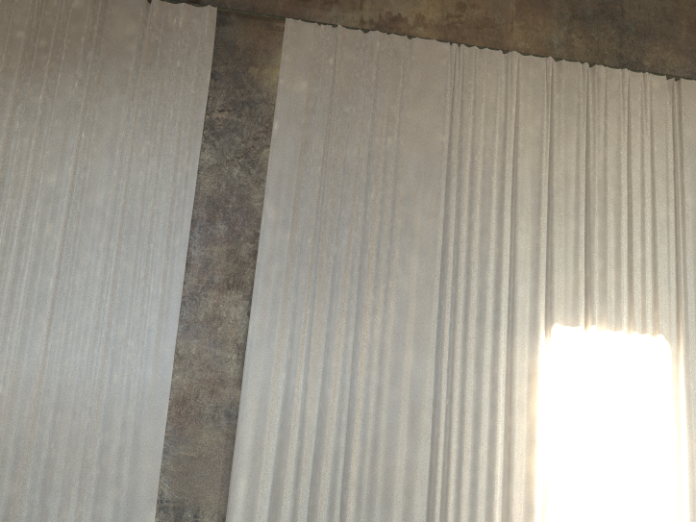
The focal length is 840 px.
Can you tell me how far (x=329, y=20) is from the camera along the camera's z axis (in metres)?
13.1

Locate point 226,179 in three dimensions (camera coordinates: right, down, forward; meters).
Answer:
(-1.69, -1.12, 12.08)

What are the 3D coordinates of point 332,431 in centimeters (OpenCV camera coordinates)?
(-21, 223, 1096)

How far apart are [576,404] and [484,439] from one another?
141 centimetres

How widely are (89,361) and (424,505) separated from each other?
466 cm

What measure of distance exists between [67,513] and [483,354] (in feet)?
18.6

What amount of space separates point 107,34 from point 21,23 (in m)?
1.13

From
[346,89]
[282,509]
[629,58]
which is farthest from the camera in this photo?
[629,58]

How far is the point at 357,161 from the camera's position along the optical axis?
479 inches

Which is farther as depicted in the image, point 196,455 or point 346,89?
point 346,89

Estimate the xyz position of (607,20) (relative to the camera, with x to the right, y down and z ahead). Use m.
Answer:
(4.15, -3.83, 13.67)

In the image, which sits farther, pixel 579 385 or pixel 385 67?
pixel 385 67

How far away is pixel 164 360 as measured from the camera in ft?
36.2

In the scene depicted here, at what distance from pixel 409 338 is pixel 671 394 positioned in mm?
3850

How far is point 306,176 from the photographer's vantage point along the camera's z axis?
12.1 m

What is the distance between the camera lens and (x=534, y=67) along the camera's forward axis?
1304cm

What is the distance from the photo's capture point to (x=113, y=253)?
11.4m

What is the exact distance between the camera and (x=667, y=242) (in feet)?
40.5

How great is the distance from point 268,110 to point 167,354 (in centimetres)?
386

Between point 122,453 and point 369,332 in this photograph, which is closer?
point 122,453

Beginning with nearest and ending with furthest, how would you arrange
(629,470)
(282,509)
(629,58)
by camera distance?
(282,509) < (629,470) < (629,58)

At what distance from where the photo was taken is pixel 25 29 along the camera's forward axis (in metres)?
12.3

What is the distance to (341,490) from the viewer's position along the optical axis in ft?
35.1
